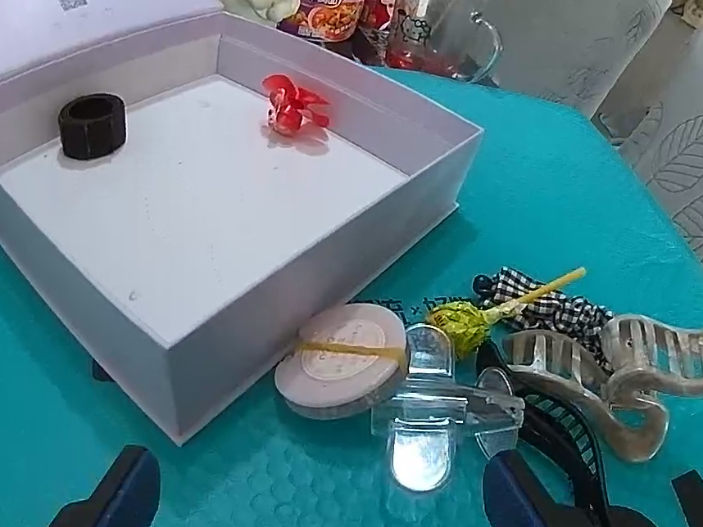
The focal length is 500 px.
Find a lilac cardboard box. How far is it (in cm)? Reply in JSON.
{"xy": [184, 256], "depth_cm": 23.6}
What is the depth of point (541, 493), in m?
0.090
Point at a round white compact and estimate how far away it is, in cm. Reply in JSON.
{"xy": [325, 385], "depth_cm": 17.8}
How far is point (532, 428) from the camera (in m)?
0.189
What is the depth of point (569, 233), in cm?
30.4
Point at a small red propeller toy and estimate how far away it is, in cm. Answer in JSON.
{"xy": [293, 105], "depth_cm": 30.5}
